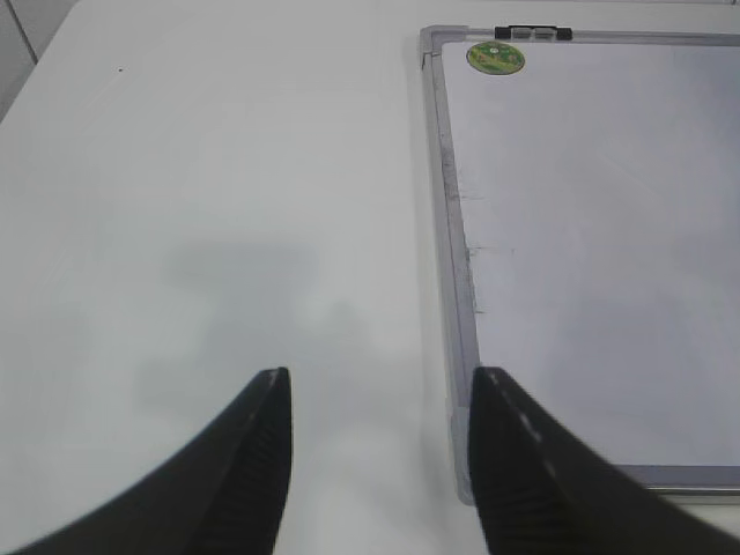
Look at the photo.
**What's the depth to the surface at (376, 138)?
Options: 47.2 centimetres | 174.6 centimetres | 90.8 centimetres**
47.2 centimetres

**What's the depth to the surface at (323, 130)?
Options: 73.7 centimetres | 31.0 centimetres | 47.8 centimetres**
47.8 centimetres

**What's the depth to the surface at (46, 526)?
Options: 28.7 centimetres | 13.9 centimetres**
28.7 centimetres

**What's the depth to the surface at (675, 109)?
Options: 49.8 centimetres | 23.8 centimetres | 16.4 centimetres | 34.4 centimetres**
49.8 centimetres

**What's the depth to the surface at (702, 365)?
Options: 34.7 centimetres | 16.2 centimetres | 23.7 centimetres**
34.7 centimetres

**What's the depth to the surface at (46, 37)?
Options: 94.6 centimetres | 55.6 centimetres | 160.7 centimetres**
55.6 centimetres

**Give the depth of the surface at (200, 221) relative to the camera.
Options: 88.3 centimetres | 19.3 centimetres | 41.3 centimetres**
41.3 centimetres

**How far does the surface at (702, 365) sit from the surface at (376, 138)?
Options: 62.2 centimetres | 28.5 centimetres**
28.5 centimetres

